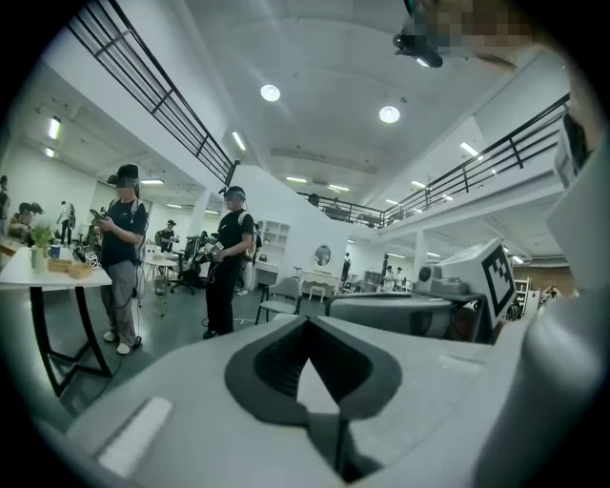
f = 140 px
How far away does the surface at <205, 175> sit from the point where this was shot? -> 291.3 cm
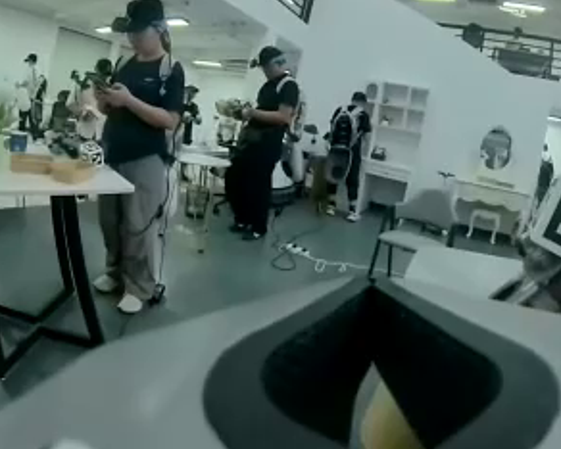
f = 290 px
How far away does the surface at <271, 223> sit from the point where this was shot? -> 301.7 cm
